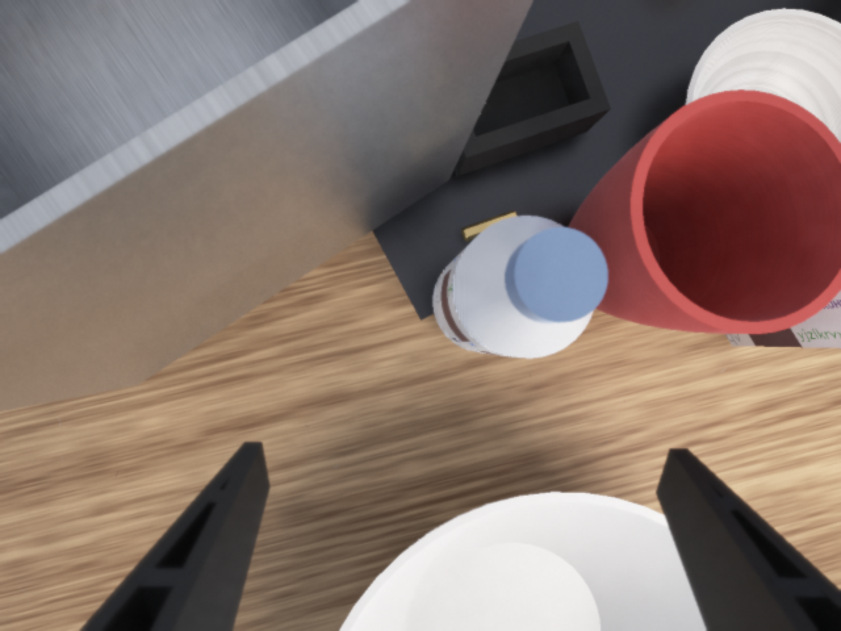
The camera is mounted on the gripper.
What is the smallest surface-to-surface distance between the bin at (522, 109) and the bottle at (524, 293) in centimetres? 4.2 centimetres
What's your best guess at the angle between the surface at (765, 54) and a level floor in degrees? 48°
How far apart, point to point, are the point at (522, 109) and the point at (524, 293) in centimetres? 16.1 centimetres
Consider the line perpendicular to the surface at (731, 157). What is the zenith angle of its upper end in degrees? 85°
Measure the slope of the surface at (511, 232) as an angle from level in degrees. 60°
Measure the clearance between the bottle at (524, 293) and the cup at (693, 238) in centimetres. 0.6 centimetres
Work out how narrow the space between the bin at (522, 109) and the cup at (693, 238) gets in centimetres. 3.3 centimetres
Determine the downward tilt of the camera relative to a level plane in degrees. 85°
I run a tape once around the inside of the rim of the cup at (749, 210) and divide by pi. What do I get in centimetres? 7.7 centimetres
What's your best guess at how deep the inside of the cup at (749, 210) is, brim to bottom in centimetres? 10.9 centimetres
